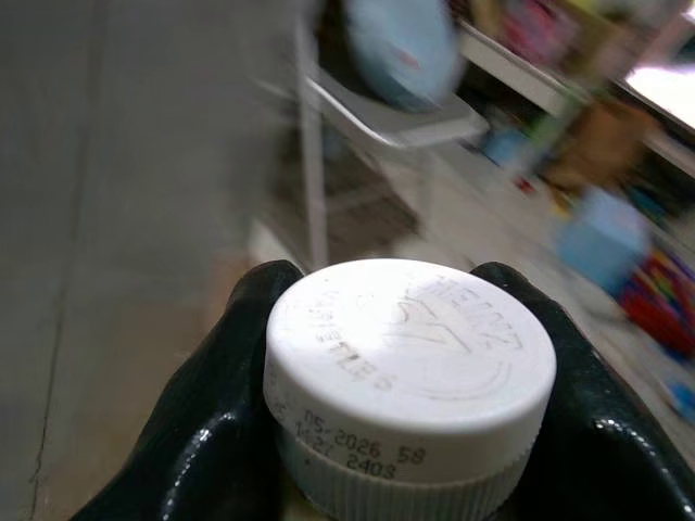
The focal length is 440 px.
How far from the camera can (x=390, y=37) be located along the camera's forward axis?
0.860 metres

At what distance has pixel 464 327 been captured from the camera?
6.2 centimetres

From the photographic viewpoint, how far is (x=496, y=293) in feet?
0.228

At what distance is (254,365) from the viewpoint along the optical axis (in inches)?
2.42

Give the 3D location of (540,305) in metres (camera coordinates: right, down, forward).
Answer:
(0.033, 0.008, 0.074)

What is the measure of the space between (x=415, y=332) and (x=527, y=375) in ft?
0.050

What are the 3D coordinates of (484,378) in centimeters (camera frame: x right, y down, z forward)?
(1.7, 1.5, 5.5)

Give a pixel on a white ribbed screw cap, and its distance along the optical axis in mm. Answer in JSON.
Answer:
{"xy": [407, 369], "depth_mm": 55}

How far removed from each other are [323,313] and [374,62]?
89.3 cm

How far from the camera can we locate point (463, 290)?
0.070 m

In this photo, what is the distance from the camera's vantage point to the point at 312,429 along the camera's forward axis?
5.4cm

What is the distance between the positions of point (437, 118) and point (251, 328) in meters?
0.965

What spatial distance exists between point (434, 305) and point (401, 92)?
901 mm

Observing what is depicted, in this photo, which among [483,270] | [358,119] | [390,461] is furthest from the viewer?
[358,119]

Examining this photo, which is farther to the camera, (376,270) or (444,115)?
(444,115)

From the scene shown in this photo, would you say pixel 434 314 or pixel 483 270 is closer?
pixel 434 314

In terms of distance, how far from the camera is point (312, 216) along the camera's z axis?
1014mm

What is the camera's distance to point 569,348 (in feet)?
0.211
